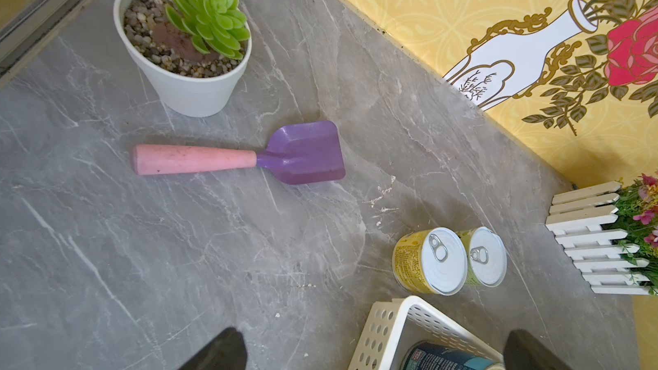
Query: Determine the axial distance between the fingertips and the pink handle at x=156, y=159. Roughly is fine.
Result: Around 16 cm.
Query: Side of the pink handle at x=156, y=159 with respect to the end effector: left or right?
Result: Left.
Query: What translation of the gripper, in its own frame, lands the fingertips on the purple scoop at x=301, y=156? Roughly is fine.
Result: 8 cm left; 3 cm down; 24 cm forward.
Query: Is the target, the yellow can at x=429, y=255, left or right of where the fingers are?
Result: Right.
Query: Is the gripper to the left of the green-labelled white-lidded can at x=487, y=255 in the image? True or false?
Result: True.
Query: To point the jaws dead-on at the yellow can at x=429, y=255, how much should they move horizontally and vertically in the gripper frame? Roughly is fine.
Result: 7 cm right; 13 cm down.
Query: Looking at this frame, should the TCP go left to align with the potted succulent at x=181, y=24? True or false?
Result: True.
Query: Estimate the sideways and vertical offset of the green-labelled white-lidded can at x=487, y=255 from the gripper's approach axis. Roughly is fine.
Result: 16 cm right; 16 cm down.
